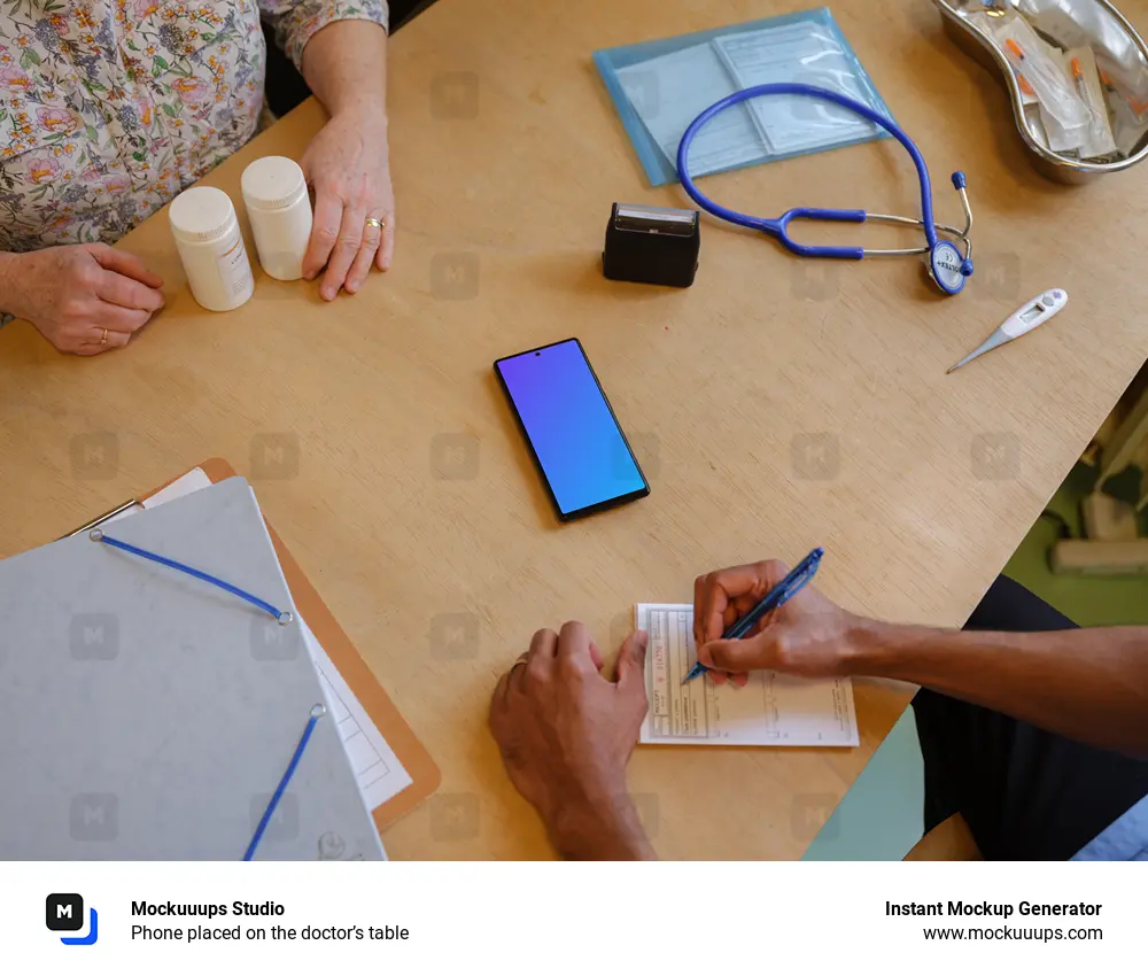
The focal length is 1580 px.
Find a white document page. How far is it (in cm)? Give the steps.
Position in the image: (336, 692)
Edges: (180, 479), (398, 791)
Size in pixels = sqrt((398 - 180)**2 + (791 - 479)**2) = 381 px
Physical size ~ 29.2 cm
Depth = focal length * physical size / size in pixels = 1580 * 29.2 / 381 = 121.1 cm
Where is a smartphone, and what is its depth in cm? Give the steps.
Position in the image: (571, 431)
Edges: (529, 350), (612, 506)
Size in pixels = sqrt((612 - 529)**2 + (506 - 350)**2) = 177 px
Physical size ~ 14.8 cm
Depth = focal length * physical size / size in pixels = 1580 * 14.8 / 177 = 132.1 cm
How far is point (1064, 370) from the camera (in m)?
1.385
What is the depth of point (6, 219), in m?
1.370
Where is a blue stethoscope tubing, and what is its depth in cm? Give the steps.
Position in the image: (815, 211)
Edges: (682, 140), (967, 232)
Size in pixels = sqrt((967 - 682)**2 + (232 - 140)**2) = 299 px
Physical size ~ 27.2 cm
Depth = focal length * physical size / size in pixels = 1580 * 27.2 / 299 = 143.7 cm
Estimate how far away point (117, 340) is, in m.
1.333
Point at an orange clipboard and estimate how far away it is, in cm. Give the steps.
Position in the image: (346, 667)
Edges: (201, 464), (428, 795)
Size in pixels = sqrt((428 - 201)**2 + (795 - 464)**2) = 401 px
Physical size ~ 31.1 cm
Depth = focal length * physical size / size in pixels = 1580 * 31.1 / 401 = 122.5 cm
